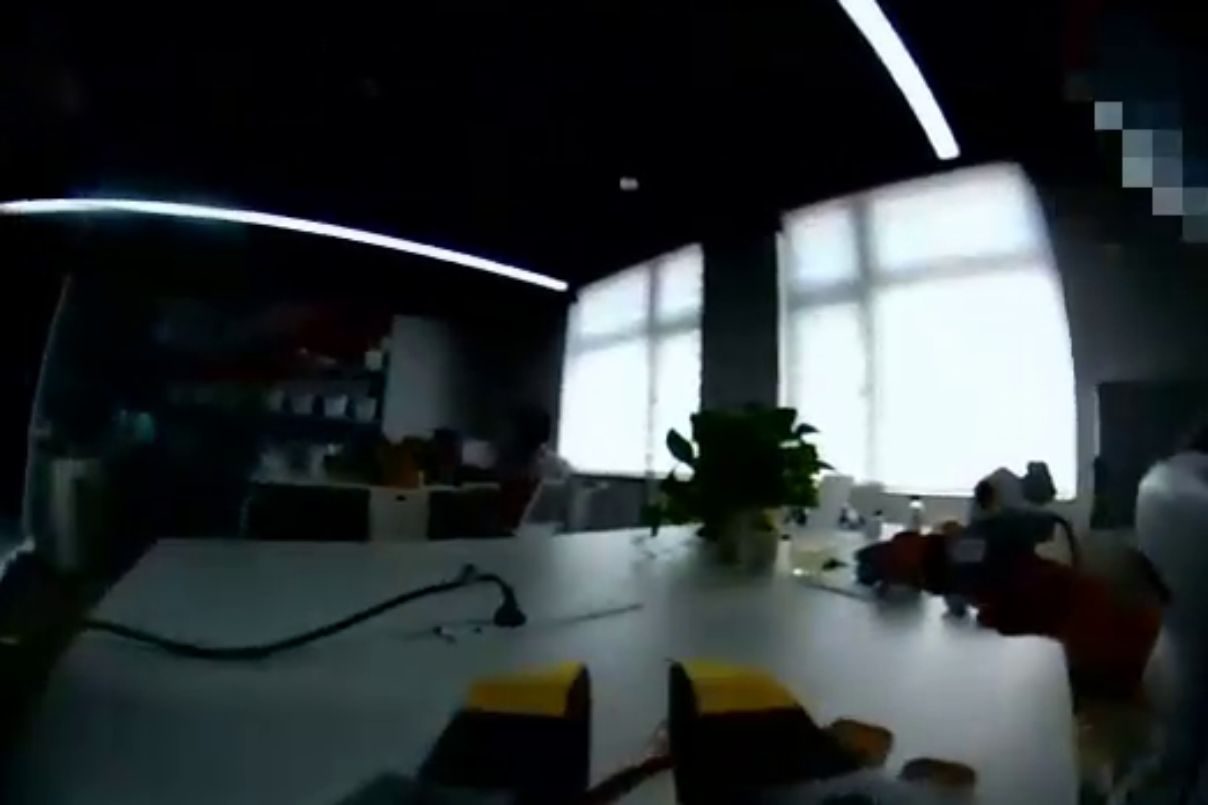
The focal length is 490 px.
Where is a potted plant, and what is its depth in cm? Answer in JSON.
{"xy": [750, 463], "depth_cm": 104.9}
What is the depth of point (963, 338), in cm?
199.2
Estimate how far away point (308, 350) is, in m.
3.895
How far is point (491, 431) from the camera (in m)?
5.153
